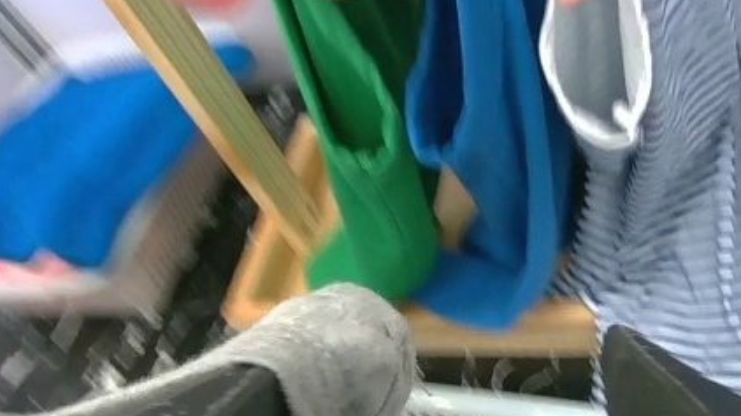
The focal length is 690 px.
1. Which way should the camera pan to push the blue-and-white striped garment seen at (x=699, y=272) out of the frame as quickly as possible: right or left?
left
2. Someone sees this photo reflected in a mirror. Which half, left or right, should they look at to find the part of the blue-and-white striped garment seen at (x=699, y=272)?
left
